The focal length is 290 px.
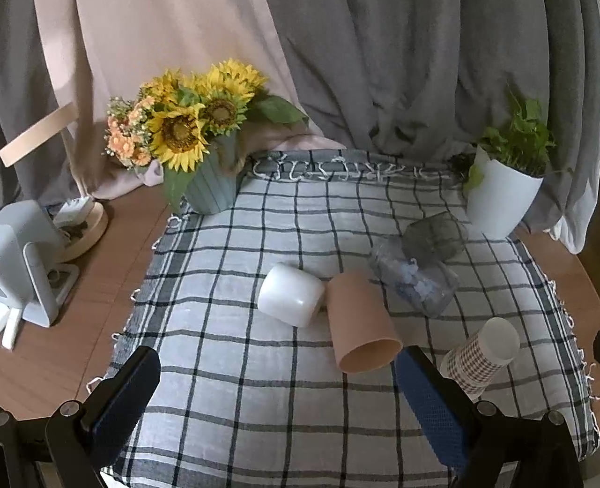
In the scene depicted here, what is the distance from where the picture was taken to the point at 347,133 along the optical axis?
59.5 centimetres

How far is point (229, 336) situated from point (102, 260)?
1.058ft

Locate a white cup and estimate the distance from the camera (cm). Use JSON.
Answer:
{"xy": [292, 294], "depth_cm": 32.4}

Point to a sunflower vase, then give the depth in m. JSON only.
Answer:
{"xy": [206, 183], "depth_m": 0.474}

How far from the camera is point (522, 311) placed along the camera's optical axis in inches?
13.66

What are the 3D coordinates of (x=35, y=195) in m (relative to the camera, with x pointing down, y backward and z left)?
(-0.162, -0.559, 0.752)

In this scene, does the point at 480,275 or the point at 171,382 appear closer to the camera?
the point at 171,382

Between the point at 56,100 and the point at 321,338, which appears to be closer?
the point at 321,338

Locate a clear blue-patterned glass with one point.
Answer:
[415,276]

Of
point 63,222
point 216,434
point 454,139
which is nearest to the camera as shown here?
point 216,434

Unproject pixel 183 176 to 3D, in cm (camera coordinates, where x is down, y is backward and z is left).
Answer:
(-9.8, -37.6, 16.2)

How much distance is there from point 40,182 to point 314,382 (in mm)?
864

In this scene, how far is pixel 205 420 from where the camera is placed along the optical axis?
26.4 cm

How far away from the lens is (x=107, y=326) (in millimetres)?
355

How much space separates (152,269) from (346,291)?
316 millimetres

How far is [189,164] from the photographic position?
1.202 ft

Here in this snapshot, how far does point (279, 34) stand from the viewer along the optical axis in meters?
0.469

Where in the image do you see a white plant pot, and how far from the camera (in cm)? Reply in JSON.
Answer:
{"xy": [501, 197], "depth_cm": 40.7}

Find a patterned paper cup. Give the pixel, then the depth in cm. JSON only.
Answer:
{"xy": [481, 358], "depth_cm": 23.0}

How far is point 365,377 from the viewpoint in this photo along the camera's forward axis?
0.992 ft

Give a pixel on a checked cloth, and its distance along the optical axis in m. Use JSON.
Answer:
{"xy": [262, 398], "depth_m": 0.286}

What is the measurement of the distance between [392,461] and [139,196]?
70.8 centimetres

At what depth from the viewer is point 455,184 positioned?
0.570 meters
